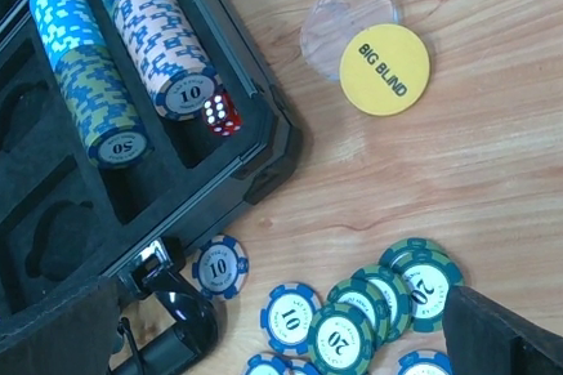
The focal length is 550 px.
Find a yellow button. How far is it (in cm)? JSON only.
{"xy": [387, 61], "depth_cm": 29.1}
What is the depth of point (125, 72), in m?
0.321
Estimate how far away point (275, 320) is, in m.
0.310
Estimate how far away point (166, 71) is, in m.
0.288
